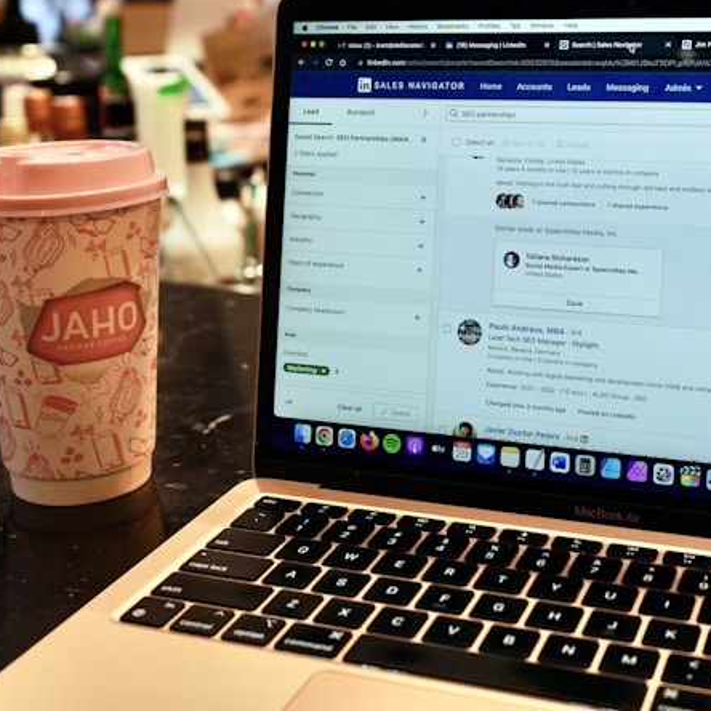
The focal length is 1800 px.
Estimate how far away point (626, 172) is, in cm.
62.6
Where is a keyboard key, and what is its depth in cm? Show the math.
Location: (498, 674)
Opposite edges: (351, 649), (642, 697)
Size in pixels = √((642 − 351)² + (697 − 649)²) = 295 px
Actual size ≈ 8.8 cm
Distance from the camera = focal length × actual size ÷ size in pixels = 1800 × 8.8 ÷ 295 = 53.7 cm
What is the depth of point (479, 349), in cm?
63.9
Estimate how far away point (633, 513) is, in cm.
61.2
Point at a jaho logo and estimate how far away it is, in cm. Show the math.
Location: (88, 325)
Opposite edges: (28, 345), (143, 308)
Size in pixels = √((143 − 28)² + (345 − 308)²) = 121 px
Actual size ≈ 4.3 cm
Distance from the camera = focal length × actual size ÷ size in pixels = 1800 × 4.3 ÷ 121 = 64.0 cm
